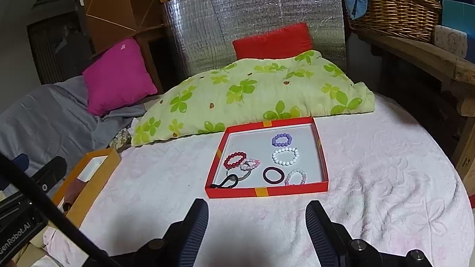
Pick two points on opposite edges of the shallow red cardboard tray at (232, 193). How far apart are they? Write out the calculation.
True size ≈ 28.3 cm
Edge pixels: (211, 163), (323, 153)
Apparent size = √((323 − 211)² + (163 − 153)²) = 112 px
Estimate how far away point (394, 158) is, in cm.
44.9
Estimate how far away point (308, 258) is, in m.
0.309
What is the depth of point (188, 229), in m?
0.089
